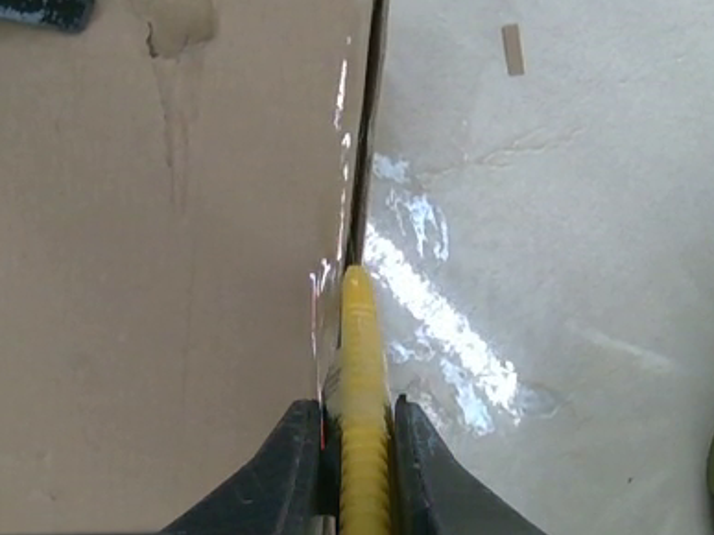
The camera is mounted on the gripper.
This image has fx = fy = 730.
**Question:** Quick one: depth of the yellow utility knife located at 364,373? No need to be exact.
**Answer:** Its depth is about 14cm.

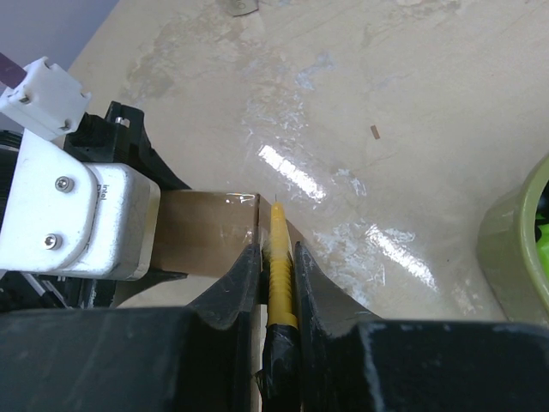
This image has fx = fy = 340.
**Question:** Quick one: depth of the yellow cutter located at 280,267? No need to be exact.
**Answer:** Its depth is about 12cm.

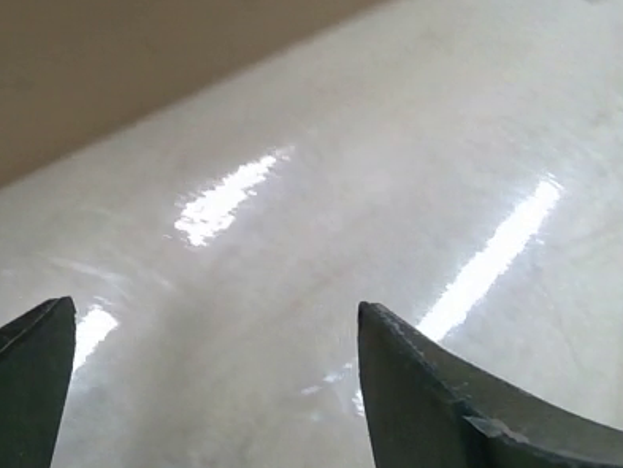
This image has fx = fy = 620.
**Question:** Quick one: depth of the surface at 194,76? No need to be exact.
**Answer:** Its depth is about 23cm.

